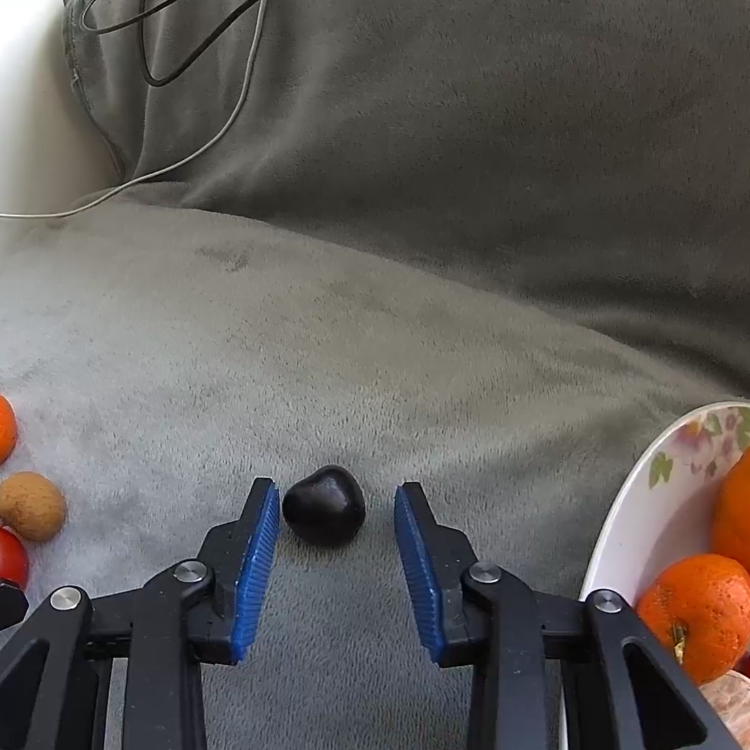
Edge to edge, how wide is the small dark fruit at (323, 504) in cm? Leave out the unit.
2.4
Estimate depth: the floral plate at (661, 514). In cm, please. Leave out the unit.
9.7
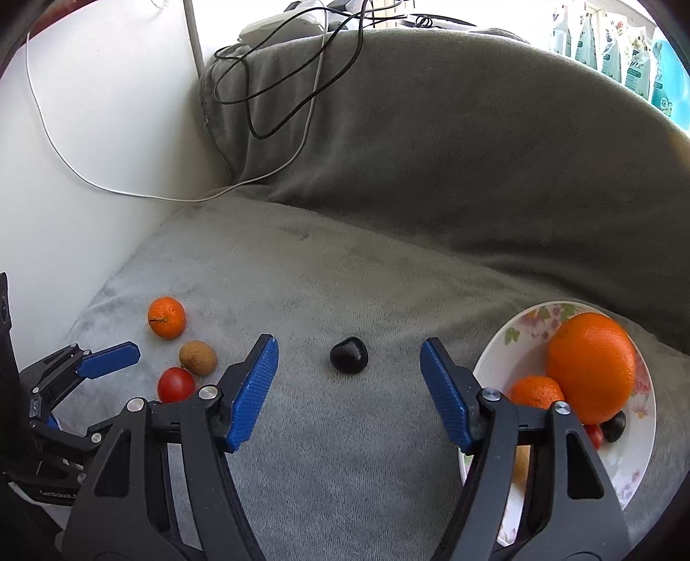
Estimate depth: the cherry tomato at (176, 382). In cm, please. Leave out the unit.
14.9
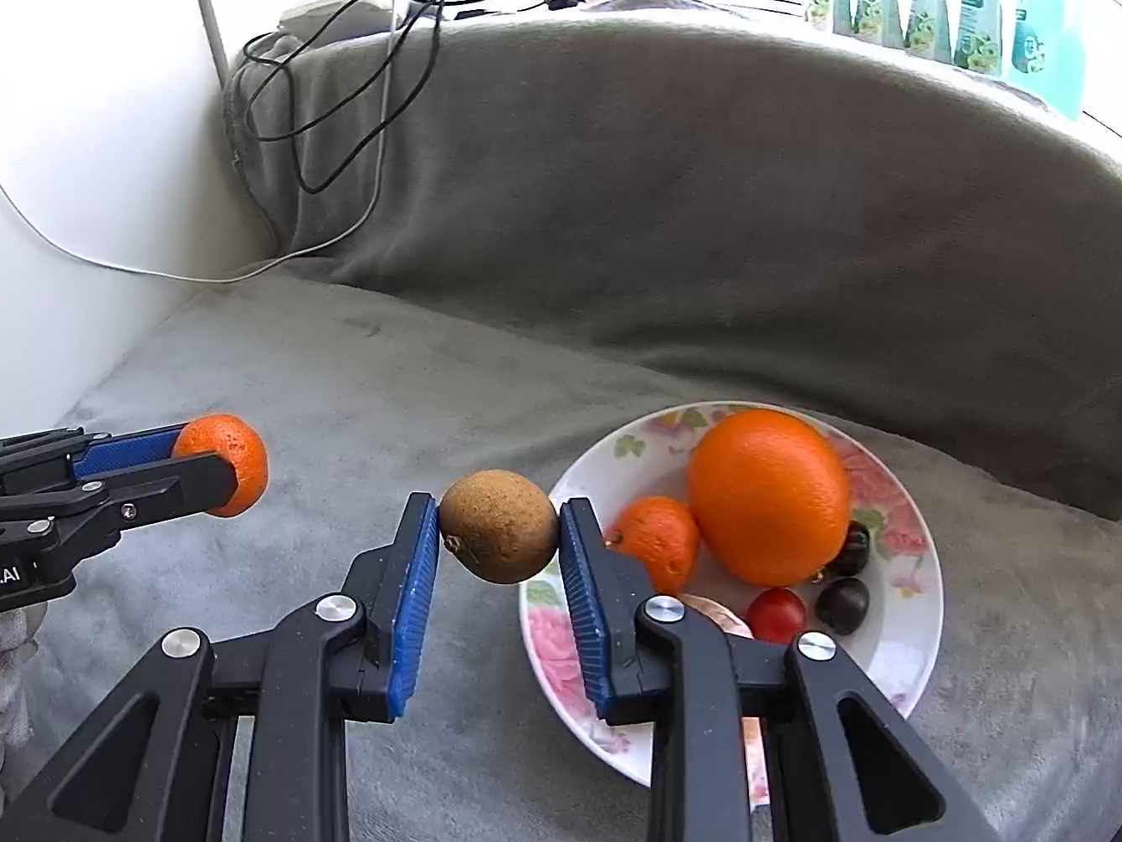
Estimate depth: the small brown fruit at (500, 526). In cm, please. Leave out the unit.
11.2
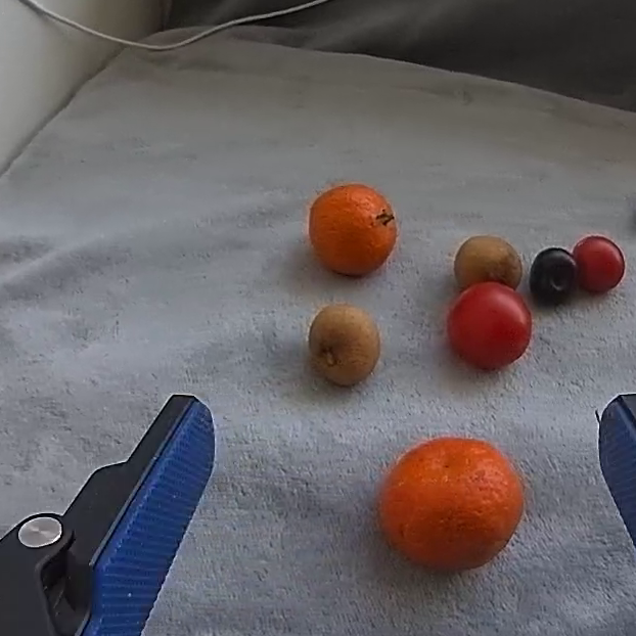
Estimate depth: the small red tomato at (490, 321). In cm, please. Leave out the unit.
22.5
